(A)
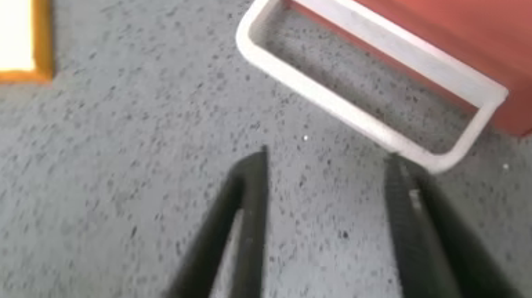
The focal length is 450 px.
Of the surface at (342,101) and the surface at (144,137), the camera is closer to the surface at (342,101).
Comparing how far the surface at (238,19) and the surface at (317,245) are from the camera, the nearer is the surface at (317,245).
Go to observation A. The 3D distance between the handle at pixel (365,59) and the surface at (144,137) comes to sixteen centimetres.
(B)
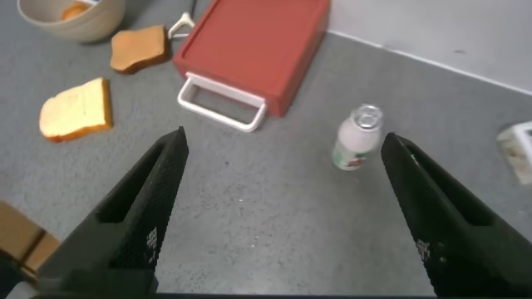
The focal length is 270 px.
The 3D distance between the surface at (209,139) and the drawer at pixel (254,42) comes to eighteen centimetres.
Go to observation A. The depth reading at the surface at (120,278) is thirty centimetres.
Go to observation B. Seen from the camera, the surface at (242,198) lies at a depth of forty-three centimetres.
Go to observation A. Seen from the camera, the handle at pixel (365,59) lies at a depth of thirty centimetres.
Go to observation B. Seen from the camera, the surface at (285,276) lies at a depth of thirty-eight centimetres.
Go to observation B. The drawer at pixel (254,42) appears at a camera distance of forty-four centimetres.
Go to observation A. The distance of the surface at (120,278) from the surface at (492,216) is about twenty-four centimetres.
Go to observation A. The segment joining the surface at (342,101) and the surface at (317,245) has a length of nine centimetres.
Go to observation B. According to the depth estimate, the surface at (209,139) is forty-seven centimetres from the camera.
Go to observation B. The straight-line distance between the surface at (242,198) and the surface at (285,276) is thirteen centimetres.
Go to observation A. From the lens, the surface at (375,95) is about twenty-nine centimetres away.
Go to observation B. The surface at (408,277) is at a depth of thirty-six centimetres.
